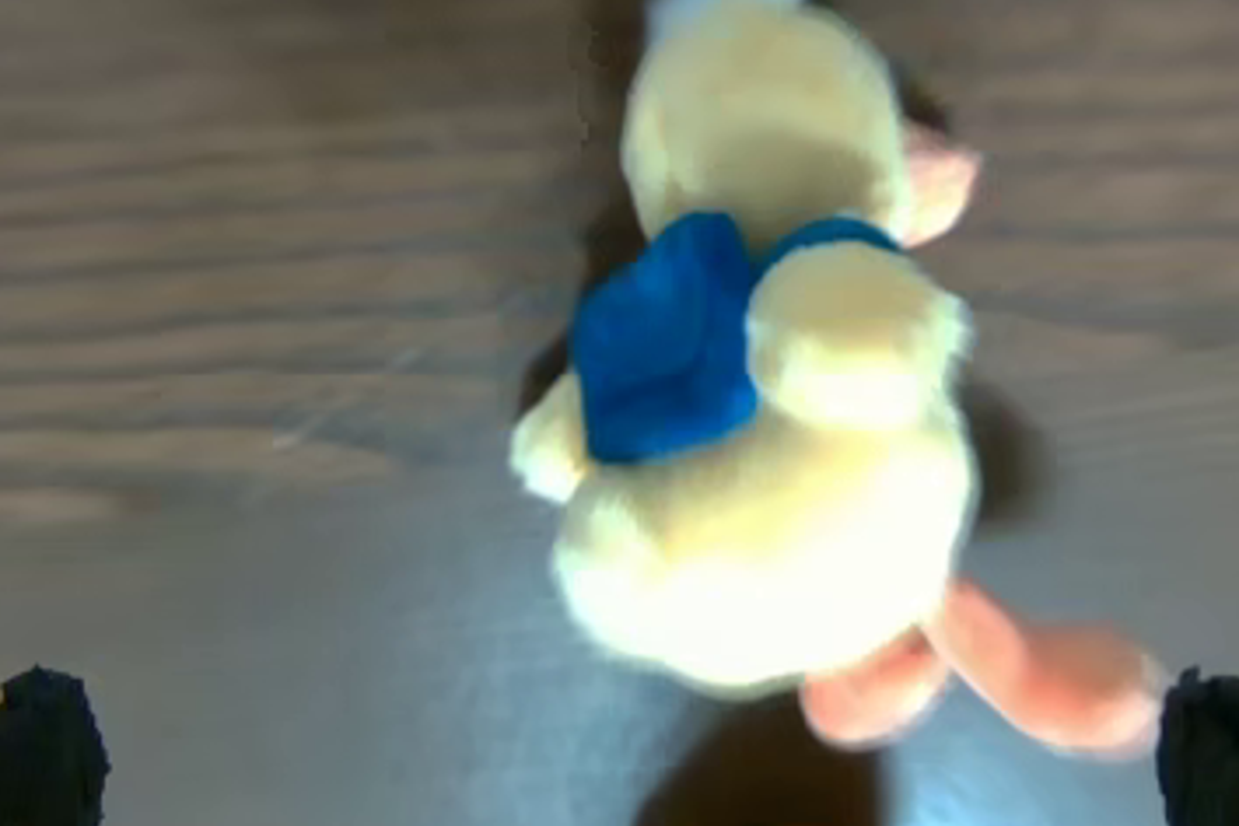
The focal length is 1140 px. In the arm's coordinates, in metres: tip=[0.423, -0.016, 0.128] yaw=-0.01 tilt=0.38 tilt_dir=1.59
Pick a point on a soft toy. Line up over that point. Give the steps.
Soft toy: at (743, 449)
Where the gripper would land: (616, 508)
Offset right in the image: about 0.020 m
Offset up in the image: about 0.010 m
Image right, in the arm's axes = (cos(yaw), sin(yaw)) = (cos(-0.01), sin(-0.01)) = (1.000, -0.010)
Image up, in the arm's axes = (-sin(yaw), cos(yaw)) = (0.010, 1.000)
Move = offset right * image right + offset up * image up = 0.020 * (1.000, -0.010) + 0.010 * (0.010, 1.000) = (0.020, 0.010) m
Target = tip + move = (0.423, -0.016) + (0.020, 0.010) = (0.443, -0.006) m
Length of the move = sqrt(0.020^2 + 0.010^2) = 0.022 m
Lined up to begin with (within 0.02 m)? 0.022 >= 0.02, so no
